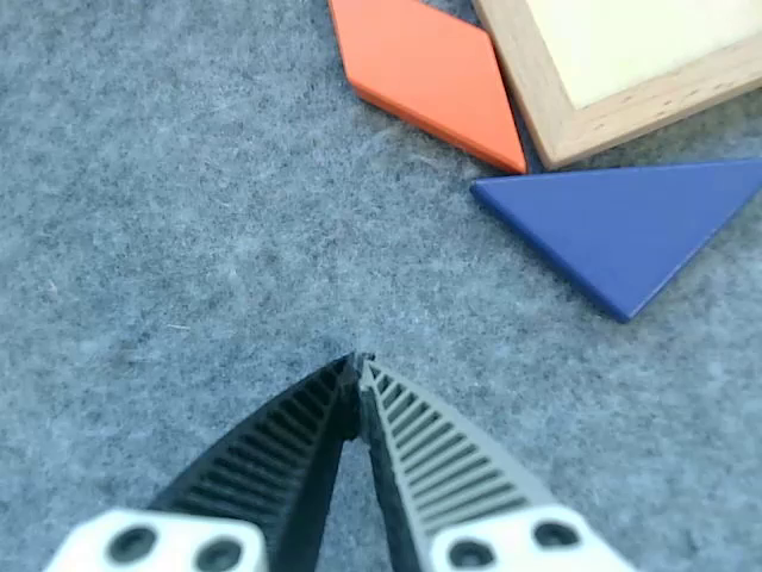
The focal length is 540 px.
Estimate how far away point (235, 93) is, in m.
0.148
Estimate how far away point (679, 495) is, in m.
0.122
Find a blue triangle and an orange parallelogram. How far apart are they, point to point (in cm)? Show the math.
Blue triangle: pixel (620, 229), depth ≈ 12.0 cm
Orange parallelogram: pixel (419, 62), depth ≈ 13.1 cm
Offset across the image ≈ 6.0 cm
Depth offset = 13.1 − 12.0 = 1.1 cm
Distance = √(offset across the image² + depth offset²) = √(6.0² + 1.1²) = 6.1 cm
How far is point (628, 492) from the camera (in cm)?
12.4
